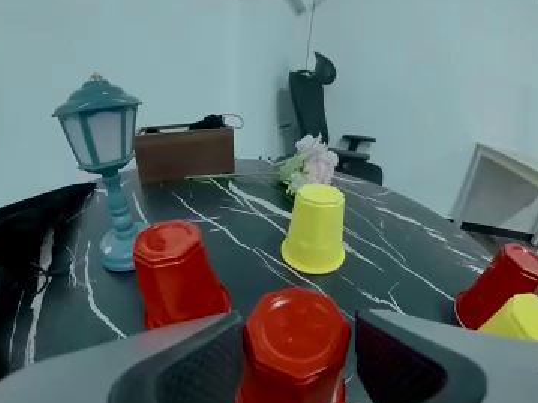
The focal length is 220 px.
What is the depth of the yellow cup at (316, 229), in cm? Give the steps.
Real size ≈ 5.4 cm
Endpoints: (289, 229), (342, 229)
Size in pixels = 342 - 289 = 53 px
Depth = focal length × real size / size in pixels = 220 × 5.4 / 53 = 22.4 cm
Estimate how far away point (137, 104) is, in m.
0.18
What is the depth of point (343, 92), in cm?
148.3
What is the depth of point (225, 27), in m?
0.77
